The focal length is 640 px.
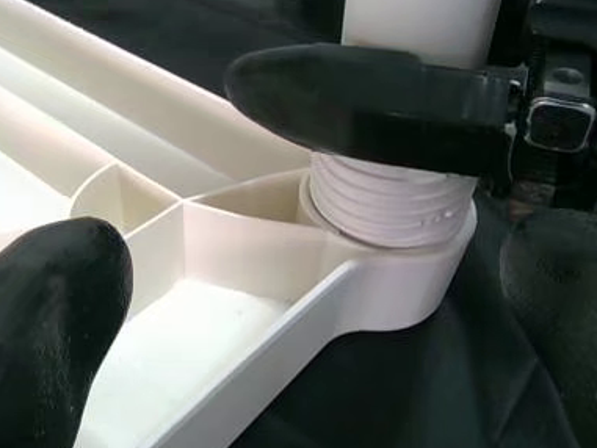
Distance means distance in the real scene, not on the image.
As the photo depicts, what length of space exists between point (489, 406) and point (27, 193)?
17.2 centimetres

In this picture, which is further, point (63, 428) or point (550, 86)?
point (550, 86)

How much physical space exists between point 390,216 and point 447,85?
0.170 feet

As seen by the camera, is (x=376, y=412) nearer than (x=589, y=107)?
No

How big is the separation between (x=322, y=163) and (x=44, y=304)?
0.404 feet

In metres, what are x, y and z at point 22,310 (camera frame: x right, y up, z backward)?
(-0.030, -0.009, -0.068)

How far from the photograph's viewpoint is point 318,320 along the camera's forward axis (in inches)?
7.12

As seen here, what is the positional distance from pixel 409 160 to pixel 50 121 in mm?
144

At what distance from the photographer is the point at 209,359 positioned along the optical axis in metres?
0.186

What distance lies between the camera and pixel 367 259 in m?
0.186

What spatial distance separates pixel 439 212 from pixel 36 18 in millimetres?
215

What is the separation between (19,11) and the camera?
29.6cm

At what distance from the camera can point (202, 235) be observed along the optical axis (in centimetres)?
19.8

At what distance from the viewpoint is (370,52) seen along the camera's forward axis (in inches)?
5.57

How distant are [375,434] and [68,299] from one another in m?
0.121

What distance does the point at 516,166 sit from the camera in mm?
138

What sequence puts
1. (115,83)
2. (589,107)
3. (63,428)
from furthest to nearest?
(115,83) > (589,107) > (63,428)

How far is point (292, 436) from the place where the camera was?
17.6 centimetres

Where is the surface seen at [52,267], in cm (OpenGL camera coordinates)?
(-3.0, -0.5, -7.7)

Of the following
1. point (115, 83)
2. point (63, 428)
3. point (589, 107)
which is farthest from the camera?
point (115, 83)

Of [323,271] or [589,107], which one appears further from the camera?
[323,271]

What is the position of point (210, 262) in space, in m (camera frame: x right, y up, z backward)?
(-0.028, -0.012, -0.202)

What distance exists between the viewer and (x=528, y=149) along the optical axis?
0.134 meters
